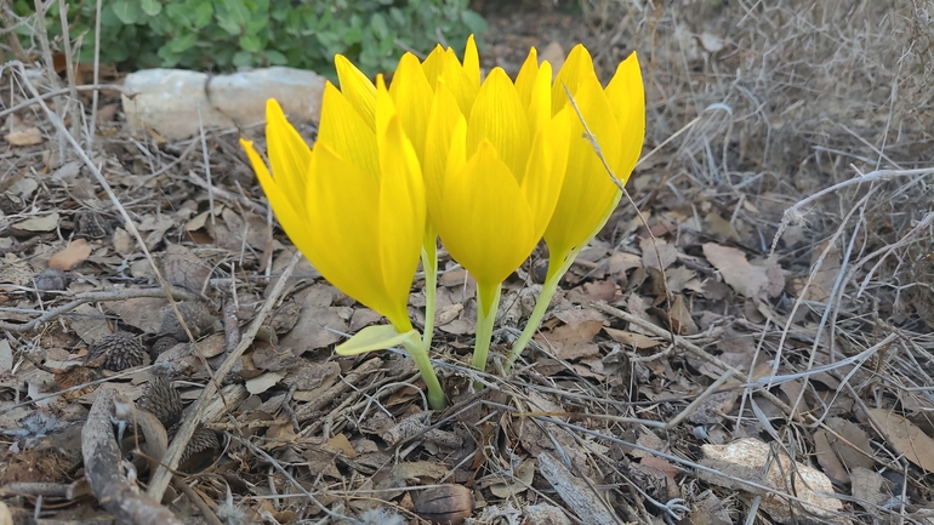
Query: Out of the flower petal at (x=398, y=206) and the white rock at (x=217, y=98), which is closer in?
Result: The flower petal is closer.
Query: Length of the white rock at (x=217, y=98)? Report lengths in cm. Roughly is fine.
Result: Estimated 12 centimetres.
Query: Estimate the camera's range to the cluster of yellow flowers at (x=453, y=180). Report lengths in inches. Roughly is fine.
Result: Approximately 8 inches.
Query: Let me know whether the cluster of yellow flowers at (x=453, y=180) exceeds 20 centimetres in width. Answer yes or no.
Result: no
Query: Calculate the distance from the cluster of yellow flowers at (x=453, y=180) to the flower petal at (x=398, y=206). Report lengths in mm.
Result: Somewhere around 16 millimetres.
